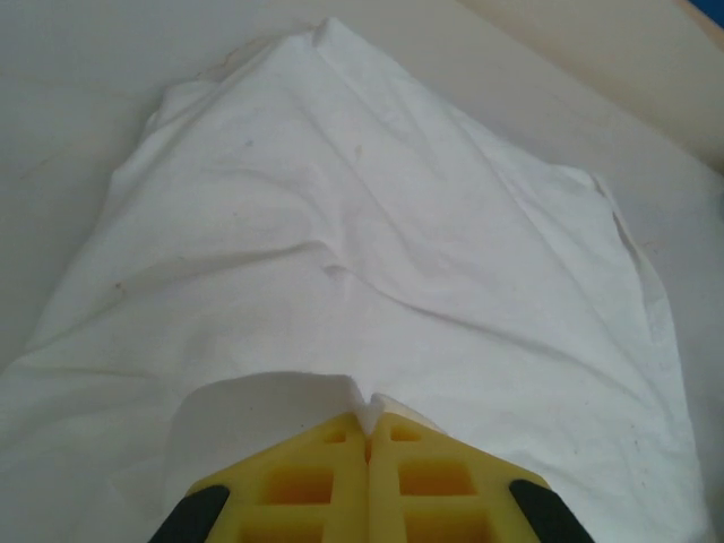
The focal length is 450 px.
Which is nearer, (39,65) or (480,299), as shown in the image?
(39,65)

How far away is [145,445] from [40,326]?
7.8 centimetres

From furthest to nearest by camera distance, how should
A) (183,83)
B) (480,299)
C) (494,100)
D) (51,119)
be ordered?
(494,100) → (480,299) → (183,83) → (51,119)

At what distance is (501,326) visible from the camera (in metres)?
0.351

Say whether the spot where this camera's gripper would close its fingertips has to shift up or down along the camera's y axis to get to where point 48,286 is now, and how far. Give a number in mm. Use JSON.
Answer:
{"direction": "up", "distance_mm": 27}

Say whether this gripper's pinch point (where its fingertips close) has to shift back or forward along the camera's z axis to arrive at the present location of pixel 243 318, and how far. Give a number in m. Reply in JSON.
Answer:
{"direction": "forward", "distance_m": 0.171}

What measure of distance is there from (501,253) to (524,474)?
327 mm

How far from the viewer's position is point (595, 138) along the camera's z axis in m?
0.544

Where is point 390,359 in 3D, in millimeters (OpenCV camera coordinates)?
(19, 58, 294)

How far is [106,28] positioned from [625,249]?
0.513m

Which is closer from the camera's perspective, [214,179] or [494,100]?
[214,179]

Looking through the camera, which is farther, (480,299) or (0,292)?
(480,299)

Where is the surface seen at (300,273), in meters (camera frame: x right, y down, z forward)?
(-0.040, 0.002, 0.290)

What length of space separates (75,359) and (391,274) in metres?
0.197

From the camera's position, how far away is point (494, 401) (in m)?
0.320

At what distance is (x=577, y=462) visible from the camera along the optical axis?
1.100 feet

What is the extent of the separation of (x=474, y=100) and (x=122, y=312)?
1.254ft

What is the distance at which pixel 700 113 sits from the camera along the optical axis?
623mm

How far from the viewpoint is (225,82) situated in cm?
30.6

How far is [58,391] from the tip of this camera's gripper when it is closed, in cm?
19.0

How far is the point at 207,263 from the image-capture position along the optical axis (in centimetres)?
26.6

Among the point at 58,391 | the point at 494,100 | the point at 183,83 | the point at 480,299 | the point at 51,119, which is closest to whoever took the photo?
the point at 58,391

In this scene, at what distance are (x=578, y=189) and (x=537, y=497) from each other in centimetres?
48.4

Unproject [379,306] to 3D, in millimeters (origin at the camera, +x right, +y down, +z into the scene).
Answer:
(12, 24, 305)

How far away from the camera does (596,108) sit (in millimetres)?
574

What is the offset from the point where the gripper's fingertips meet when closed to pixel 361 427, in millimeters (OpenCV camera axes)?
(-2, -6, -10)

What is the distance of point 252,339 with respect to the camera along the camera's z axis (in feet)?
0.860
